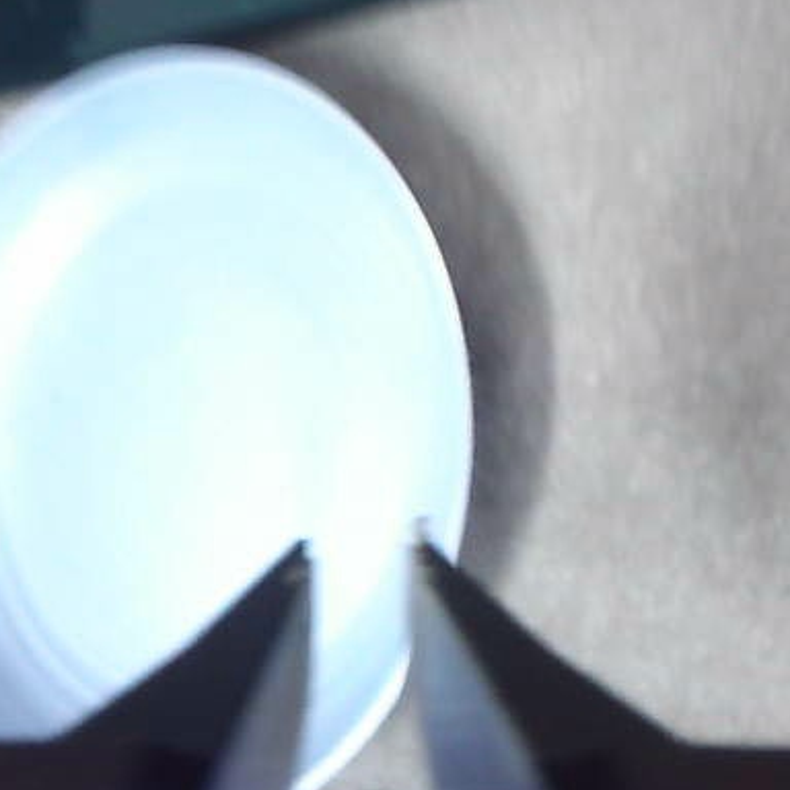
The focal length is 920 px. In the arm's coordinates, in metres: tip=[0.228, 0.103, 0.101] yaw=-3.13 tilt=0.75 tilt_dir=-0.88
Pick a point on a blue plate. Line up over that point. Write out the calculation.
Blue plate: at (161, 367)
Spot straight below the gripper: (581, 592)
Error right in the image ~ -0.119 m
Error up in the image ~ 0.061 m
Image right, in the arm's axes = (cos(yaw), sin(yaw)) = (cos(-3.13), sin(-3.13)) = (-1.000, -0.012)
Image up, in the arm's axes = (-sin(yaw), cos(yaw)) = (0.012, -1.000)
Move = error right * image right + error up * image up = -0.119 * (-1.000, -0.012) + 0.061 * (0.012, -1.000) = (0.120, -0.060) m
Goal = tip + move = (0.228, 0.103) + (0.120, -0.060) = (0.348, 0.043) m
Length of the move = sqrt(0.120**2 + (-0.060)**2) = 0.134 m
Lined up before the move (within 0.02 m)? 0.134 >= 0.02, so no
